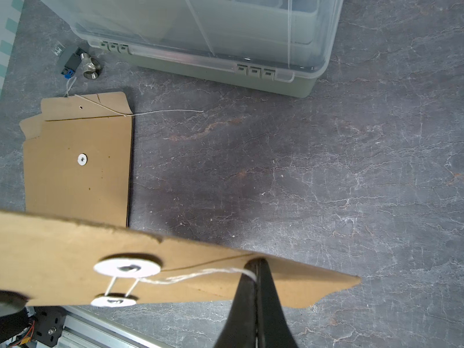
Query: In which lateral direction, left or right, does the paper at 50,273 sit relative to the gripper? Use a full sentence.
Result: For alignment with the paper at 50,273, the direction of travel is left.
